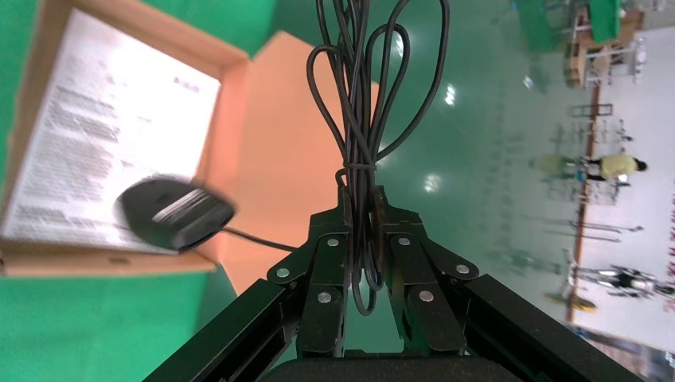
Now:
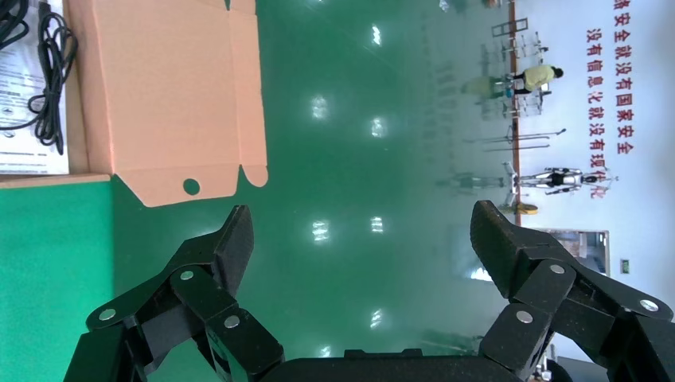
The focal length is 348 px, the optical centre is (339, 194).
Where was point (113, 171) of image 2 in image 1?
[219, 261]
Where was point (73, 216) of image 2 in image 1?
[169, 295]
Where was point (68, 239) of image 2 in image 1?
[159, 318]
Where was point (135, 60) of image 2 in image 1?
[263, 150]
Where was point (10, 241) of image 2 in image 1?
[111, 318]
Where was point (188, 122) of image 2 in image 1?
[294, 213]
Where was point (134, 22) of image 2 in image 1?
[270, 114]
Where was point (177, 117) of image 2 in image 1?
[286, 208]
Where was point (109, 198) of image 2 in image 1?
[203, 277]
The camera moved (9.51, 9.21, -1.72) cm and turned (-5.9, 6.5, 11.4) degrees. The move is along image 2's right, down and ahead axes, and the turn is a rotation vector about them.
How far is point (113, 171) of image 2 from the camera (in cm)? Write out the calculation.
In image 1: (219, 261)
Lens distortion: small
Corrected for the turn = (219, 261) rotated by (5.9, -6.5, -11.4) degrees = (189, 254)
Disparity in y = 254 − 171 = 83 px
Pixels from centre = 254 − 194 = 60 px
Depth = (focal length × move down − pixels from centre × move ahead) ÷ disparity = (348 × 9.21 − 60 × (-1.72)) ÷ 83 = (3205.08 − (-103.2)) ÷ 83 = 3308.28 ÷ 83 = 39.9 cm
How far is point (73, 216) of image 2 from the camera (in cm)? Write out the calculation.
In image 1: (169, 295)
Lens distortion: small
Corrected for the turn = (169, 295) rotated by (5.9, -6.5, -11.4) degrees = (145, 298)
Disparity in y = 298 − 216 = 82 px
Pixels from centre = 298 − 194 = 104 px
Depth = (focal length × move down − pixels from centre × move ahead) ÷ disparity = (348 × 9.21 − 104 × (-1.72)) ÷ 82 = (3205.08 − (-178.88)) ÷ 82 = 3383.96 ÷ 82 = 41.3 cm
